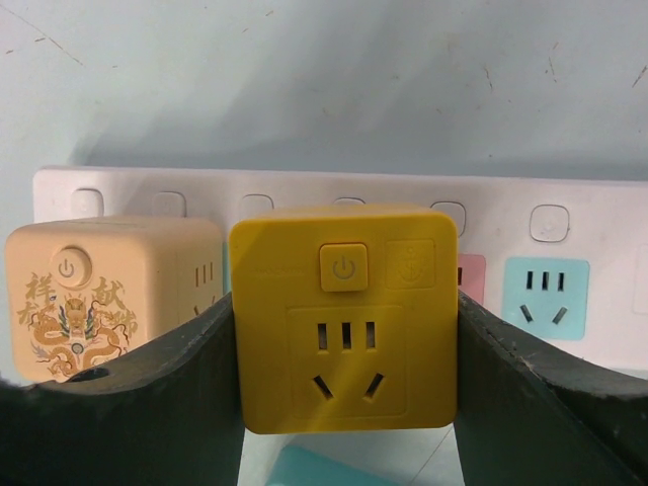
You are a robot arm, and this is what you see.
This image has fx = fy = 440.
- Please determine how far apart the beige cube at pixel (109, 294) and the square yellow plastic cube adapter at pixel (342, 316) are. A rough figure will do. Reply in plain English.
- approx 83 mm
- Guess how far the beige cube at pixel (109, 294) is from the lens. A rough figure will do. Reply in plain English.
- 147 mm.
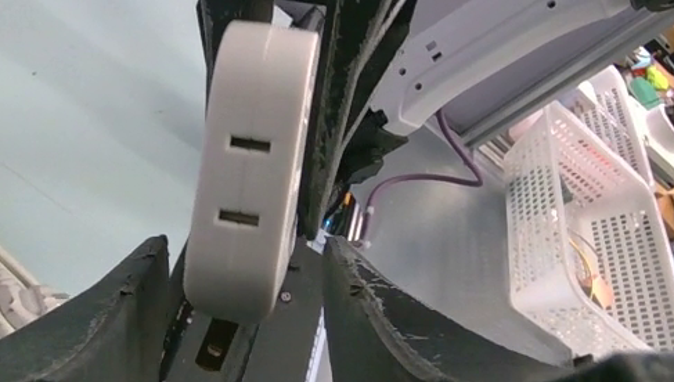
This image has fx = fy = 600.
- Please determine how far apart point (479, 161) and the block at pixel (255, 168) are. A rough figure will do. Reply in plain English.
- approx 847 mm
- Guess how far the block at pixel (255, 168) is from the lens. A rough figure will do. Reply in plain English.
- 101 mm.
